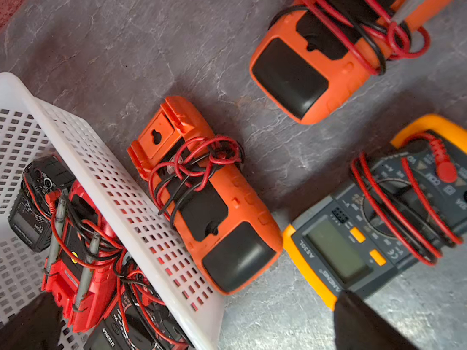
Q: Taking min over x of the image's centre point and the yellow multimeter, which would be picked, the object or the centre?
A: the centre
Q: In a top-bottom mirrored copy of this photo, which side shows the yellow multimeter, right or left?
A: right
